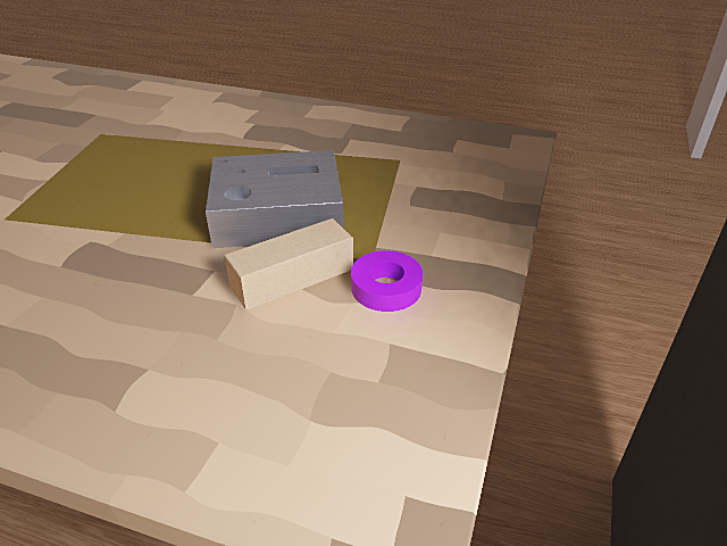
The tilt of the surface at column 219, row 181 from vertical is 90°.
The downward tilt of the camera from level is 39°.
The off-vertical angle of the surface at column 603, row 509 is 90°.
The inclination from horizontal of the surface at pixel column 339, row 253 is 90°.
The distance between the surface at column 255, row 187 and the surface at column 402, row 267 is 18.0 centimeters.
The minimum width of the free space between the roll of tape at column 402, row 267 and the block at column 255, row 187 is 5.5 centimeters.
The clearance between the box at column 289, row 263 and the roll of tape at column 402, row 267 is 0.8 centimeters.
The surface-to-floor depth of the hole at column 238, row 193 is 1.4 centimeters.
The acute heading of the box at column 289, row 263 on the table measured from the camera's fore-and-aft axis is 58°.
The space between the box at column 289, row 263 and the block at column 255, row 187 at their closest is 1.7 centimeters.
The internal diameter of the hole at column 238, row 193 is 2.7 centimeters.
